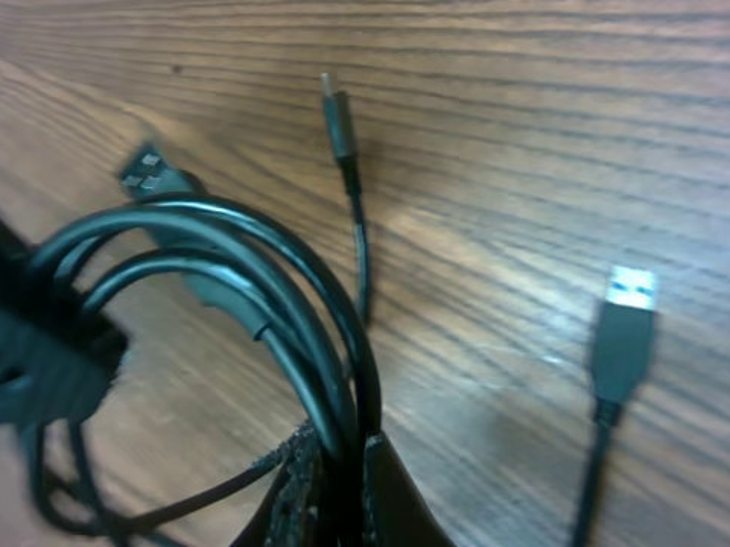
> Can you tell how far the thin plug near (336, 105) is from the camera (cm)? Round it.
19cm
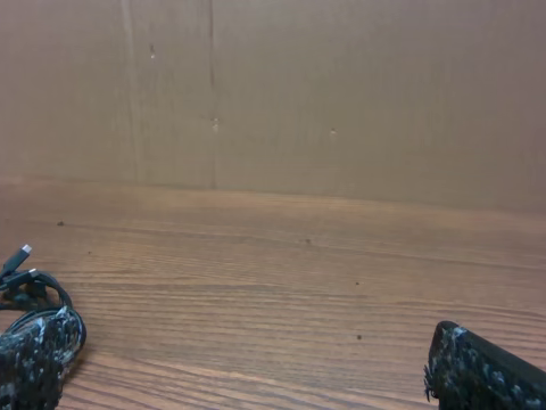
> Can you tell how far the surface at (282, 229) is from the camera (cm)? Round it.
53cm
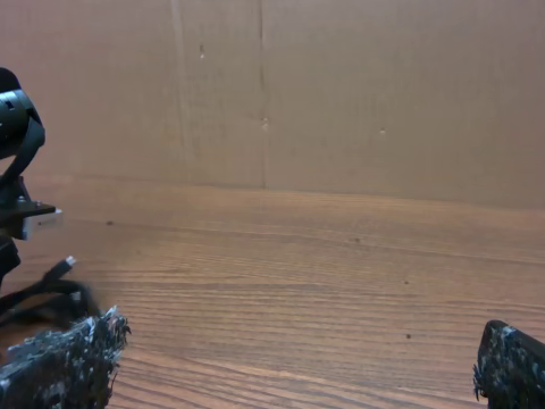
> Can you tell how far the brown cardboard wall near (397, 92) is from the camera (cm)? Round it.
55cm
